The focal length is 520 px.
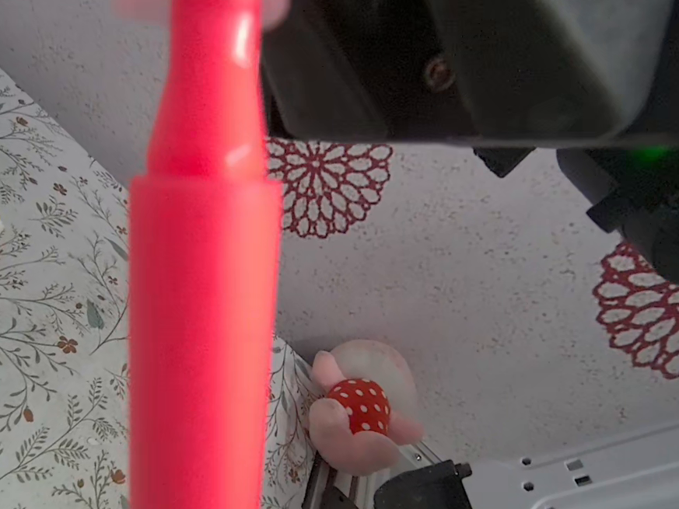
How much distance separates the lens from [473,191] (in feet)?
2.108

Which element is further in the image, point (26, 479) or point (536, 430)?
point (536, 430)

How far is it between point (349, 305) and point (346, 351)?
7.8cm

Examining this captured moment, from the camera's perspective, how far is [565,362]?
2.253ft

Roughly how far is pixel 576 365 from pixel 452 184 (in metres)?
0.245

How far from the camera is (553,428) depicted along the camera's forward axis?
713mm

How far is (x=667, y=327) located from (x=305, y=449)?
401 mm

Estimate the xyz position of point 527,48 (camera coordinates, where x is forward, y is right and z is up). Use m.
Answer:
(0.081, 0.022, 0.024)

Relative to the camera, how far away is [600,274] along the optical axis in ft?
2.146

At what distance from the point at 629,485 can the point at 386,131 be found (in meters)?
0.343

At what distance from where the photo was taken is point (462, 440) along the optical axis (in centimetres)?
73.3

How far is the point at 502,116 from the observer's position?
3.54 inches

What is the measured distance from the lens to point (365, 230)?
669 mm

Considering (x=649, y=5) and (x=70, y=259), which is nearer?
(x=649, y=5)

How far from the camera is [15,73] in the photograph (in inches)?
26.06

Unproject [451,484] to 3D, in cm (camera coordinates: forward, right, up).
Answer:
(39.1, 7.6, -15.5)

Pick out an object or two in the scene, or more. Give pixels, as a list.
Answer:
- pink pen [197,395]

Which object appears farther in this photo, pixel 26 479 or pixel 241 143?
pixel 26 479
